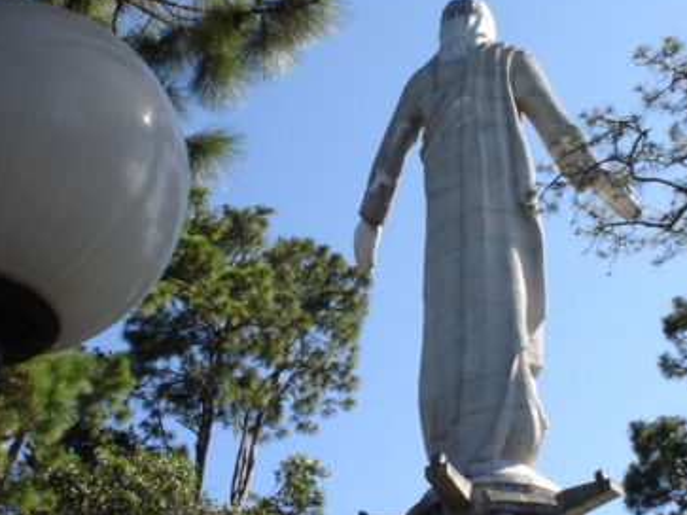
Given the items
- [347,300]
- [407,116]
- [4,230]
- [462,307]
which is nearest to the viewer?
[4,230]

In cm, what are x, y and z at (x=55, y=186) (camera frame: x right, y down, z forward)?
(-48, -12, 191)

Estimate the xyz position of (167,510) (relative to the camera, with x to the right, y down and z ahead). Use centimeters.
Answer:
(-195, 281, 1263)

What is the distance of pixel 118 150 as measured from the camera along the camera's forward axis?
2000mm

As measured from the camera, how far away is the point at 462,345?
9110 millimetres

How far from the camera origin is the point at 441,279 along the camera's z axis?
9.65 metres

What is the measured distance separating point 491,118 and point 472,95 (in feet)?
1.29

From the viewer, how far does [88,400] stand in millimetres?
8127

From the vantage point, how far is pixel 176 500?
12.8m

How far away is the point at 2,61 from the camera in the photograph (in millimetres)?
1944

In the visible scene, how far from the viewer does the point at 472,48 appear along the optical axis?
1103 centimetres

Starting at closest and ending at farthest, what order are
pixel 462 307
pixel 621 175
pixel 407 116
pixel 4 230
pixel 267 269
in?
pixel 4 230
pixel 621 175
pixel 462 307
pixel 407 116
pixel 267 269

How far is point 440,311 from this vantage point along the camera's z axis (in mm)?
9481

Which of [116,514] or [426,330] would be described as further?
[116,514]

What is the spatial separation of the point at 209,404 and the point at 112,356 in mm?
8896

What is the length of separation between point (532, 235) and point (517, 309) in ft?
2.79

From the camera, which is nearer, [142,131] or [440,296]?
[142,131]

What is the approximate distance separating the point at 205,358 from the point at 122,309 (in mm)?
15288

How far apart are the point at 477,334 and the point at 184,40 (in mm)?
4317

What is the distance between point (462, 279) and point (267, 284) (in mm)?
6236

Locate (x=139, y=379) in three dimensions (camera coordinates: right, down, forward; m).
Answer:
(-3.16, 1.89, 17.58)

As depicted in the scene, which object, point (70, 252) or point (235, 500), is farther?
point (235, 500)

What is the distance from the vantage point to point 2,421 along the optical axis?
6263mm
